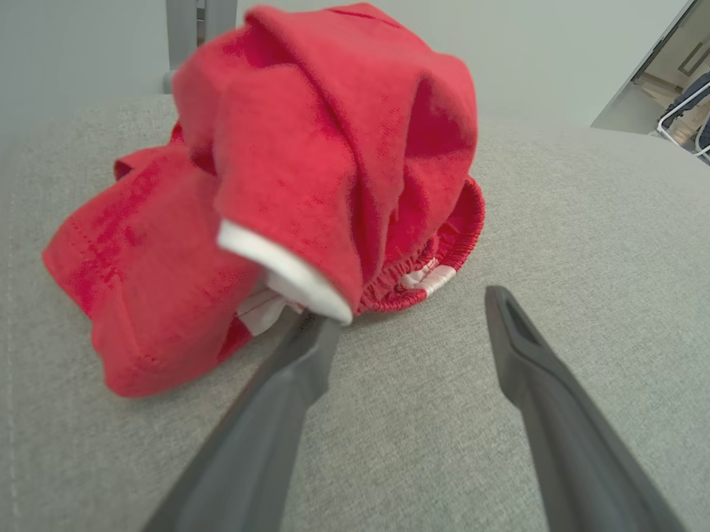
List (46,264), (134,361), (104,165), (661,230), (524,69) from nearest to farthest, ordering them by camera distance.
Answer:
(134,361) → (46,264) → (104,165) → (661,230) → (524,69)

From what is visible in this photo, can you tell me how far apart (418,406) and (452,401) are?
1.7cm

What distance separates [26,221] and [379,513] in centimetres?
21.8

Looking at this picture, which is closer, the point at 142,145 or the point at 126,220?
the point at 126,220

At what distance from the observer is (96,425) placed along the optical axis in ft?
0.454

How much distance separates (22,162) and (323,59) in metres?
0.244

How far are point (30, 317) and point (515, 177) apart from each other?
324 millimetres

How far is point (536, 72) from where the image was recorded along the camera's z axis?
744 millimetres

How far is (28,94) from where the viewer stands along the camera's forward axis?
0.458 meters

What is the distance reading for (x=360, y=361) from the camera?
16.0cm

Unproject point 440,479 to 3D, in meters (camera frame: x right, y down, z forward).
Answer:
(0.033, 0.083, 0.136)

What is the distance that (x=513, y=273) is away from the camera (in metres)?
0.218

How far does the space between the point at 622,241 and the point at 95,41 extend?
1.979 feet

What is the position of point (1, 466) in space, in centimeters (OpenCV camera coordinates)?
(-12.7, 7.2, 13.7)

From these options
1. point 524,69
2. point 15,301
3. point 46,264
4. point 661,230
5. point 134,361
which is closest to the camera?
point 134,361

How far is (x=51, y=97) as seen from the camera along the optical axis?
1.543 feet

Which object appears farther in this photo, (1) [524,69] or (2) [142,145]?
(1) [524,69]

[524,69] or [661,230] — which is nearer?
[661,230]

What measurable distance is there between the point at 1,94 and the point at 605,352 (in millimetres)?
661

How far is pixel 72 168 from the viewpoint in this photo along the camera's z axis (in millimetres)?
215

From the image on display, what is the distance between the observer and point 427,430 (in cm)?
14.7

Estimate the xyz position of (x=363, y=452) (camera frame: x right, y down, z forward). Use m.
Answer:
(0.003, 0.071, 0.138)

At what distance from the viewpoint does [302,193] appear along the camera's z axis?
0.078 metres
